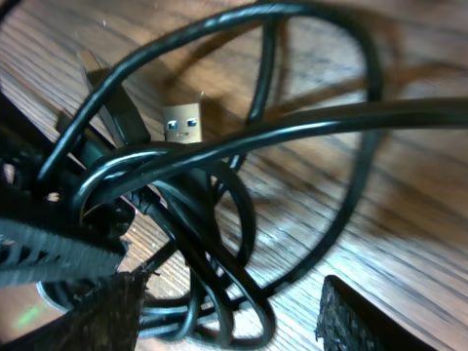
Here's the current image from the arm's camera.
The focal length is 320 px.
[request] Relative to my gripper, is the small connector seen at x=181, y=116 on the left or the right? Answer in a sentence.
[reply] Measured against the claw, the small connector seen at x=181, y=116 lies left.
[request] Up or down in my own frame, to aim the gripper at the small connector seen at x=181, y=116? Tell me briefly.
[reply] Go up.
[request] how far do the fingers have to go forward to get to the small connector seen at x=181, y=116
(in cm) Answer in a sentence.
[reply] Moving straight along its axis, the tool tip reaches the level of the small connector seen at x=181, y=116 after 2.3 cm.
